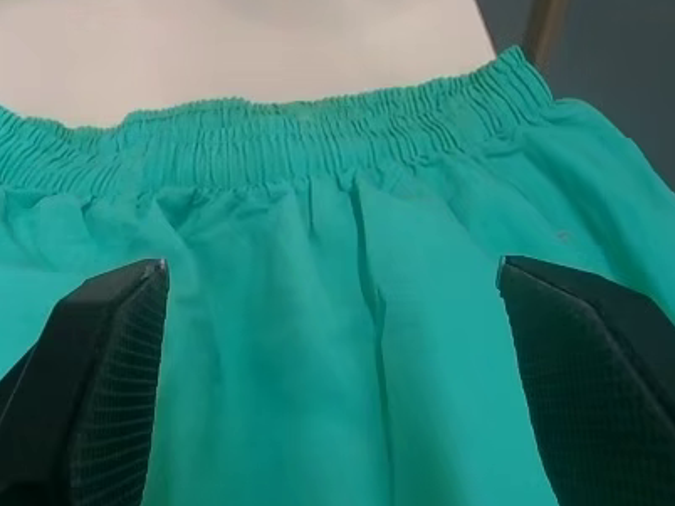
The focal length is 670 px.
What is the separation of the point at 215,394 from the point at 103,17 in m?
0.211

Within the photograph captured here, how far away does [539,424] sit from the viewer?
0.313 feet

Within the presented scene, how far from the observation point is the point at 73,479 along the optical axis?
0.201ft

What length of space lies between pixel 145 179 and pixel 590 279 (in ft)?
0.537

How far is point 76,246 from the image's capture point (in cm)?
20.1

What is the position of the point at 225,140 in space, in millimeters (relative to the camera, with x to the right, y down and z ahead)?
(-39, -39, 228)

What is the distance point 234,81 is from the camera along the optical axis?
26.9 cm

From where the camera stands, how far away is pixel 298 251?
19.6cm

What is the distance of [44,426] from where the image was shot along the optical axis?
6.3 cm

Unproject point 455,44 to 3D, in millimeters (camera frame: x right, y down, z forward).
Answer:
(49, -88, 279)

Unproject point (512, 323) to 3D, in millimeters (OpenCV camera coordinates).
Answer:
(27, 11, 105)

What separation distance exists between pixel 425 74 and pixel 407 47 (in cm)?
1.9

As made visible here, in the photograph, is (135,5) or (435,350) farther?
(135,5)

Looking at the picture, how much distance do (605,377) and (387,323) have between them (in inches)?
3.98

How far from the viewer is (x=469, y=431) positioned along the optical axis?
0.519 feet

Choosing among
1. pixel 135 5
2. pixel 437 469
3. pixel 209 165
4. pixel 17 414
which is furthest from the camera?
pixel 135 5

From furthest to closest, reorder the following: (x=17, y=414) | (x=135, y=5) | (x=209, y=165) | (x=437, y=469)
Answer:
(x=135, y=5) > (x=209, y=165) > (x=437, y=469) > (x=17, y=414)

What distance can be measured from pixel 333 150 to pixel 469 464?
11.1cm

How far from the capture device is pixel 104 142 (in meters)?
0.239

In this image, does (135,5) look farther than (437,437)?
Yes

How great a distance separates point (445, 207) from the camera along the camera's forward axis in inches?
8.00

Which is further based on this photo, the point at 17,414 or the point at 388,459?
the point at 388,459

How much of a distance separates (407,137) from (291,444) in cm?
11.2
